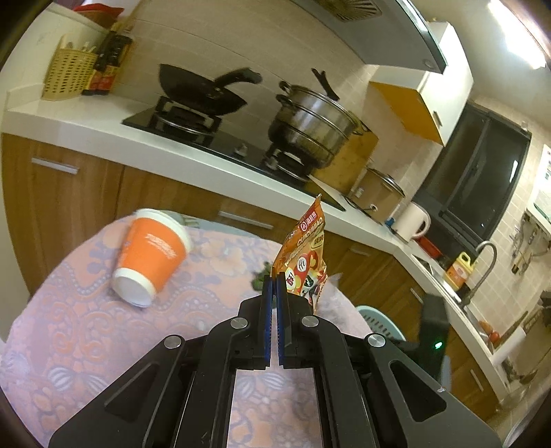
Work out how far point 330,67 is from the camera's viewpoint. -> About 82.8 centimeters
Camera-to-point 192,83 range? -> About 40.8 centimeters
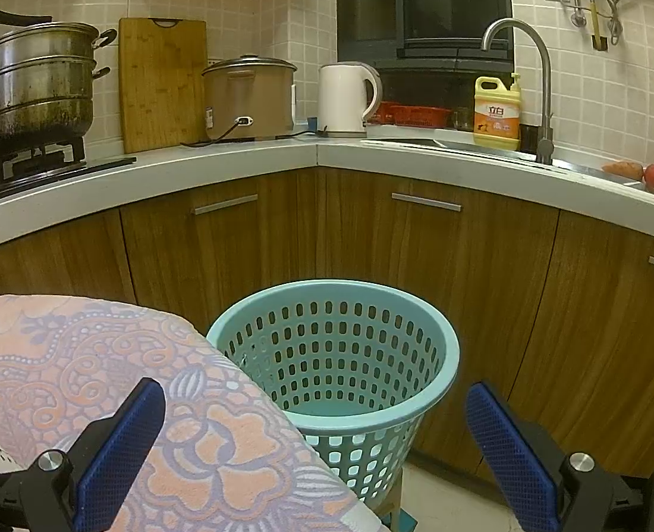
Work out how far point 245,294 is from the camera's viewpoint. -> About 74.2 centimeters
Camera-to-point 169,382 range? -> About 22.8 centimeters
